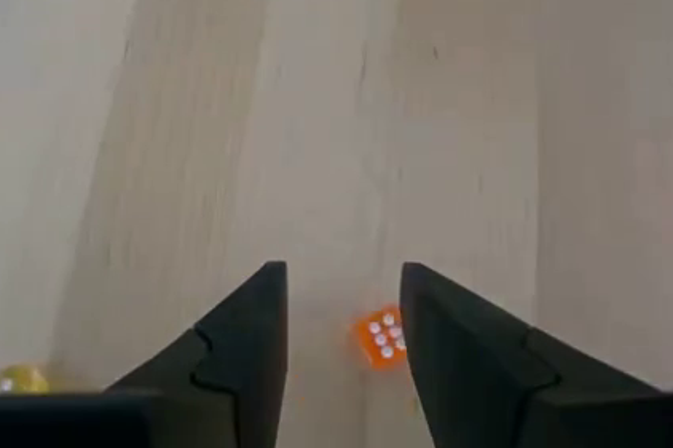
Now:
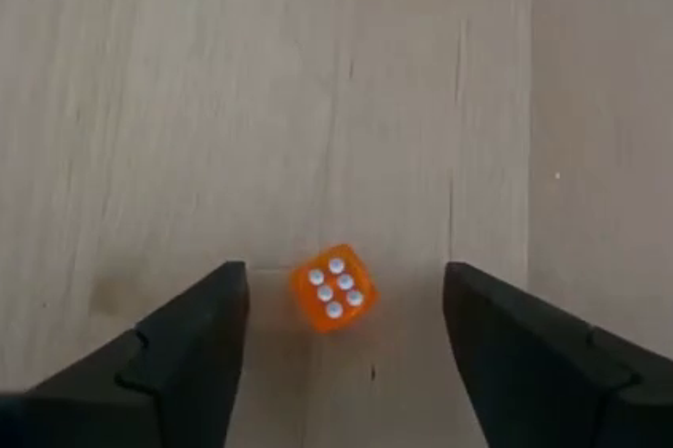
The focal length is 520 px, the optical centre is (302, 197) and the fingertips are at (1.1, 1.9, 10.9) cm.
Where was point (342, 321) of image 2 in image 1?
[392, 361]
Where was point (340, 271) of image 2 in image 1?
[392, 324]
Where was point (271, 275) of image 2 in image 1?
[341, 325]
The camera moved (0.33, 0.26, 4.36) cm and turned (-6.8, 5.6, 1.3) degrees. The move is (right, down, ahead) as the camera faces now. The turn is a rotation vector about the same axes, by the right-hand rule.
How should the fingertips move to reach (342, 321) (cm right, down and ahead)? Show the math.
In image 1: (392, 361)
Lens distortion: small
Without the rotation = (392, 361) rotated by (6.8, -5.6, -1.3) degrees = (341, 292)
Parallax in y = 292 - 321 = -29 px
Pixels from centre = 292 - 197 = 95 px
Depth = (focal length * move down - pixels from centre * move ahead) / parallax = (520 * 0.26 - 95 * 4.36) / (-29) = (135.2 - 414.2) / (-29) = -279 / (-29) = 9.6 cm
Right of the camera = (x - centre x) * depth / focal length = (342 - 302) * 9.6 / 520 = 0.7 cm
Down from the camera = (y - centre y) * depth / focal length = (321 - 197) * 9.6 / 520 = 2.3 cm
Offset = (right, down, depth) - fingertips = (0.7, 2.3, 9.6) - (1.1, 1.9, 10.9) = (-0.4, 0.4, -1.3) cm
Between the fingers? yes
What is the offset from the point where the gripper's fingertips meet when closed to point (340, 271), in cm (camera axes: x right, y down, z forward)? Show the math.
In image 1: (392, 324)
Lens distortion: small
Without the rotation = (392, 324) rotated by (6.8, -5.6, -1.3) degrees = (341, 258)
Parallax in y = 258 - 271 = -13 px
Pixels from centre = 258 - 197 = 61 px
Depth = (focal length * move down - pixels from centre * move ahead) / parallax = (520 * 0.26 - 61 * 4.36) / (-13) = (135.2 - 265.96) / (-13) = -130.76 / (-13) = 10.1 cm
Right of the camera = (x - centre x) * depth / focal length = (340 - 302) * 10.1 / 520 = 0.7 cm
Down from the camera = (y - centre y) * depth / focal length = (271 - 197) * 10.1 / 520 = 1.4 cm
Offset = (right, down, depth) - fingertips = (0.7, 1.4, 10.1) - (1.1, 1.9, 10.9) = (-0.4, -0.5, -0.8) cm
Between the fingers? yes
